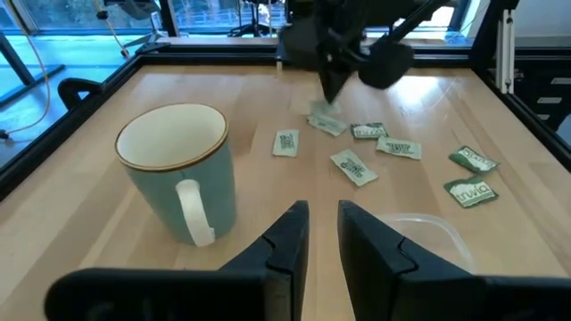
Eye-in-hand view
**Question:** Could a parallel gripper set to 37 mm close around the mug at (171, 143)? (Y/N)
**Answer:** N

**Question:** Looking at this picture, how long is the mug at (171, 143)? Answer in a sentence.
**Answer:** It's 142 mm long.

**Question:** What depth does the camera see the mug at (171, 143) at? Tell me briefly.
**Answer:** Around 243 mm.

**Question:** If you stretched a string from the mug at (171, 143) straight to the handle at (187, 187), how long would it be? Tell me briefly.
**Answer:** Somewhere around 46 mm.

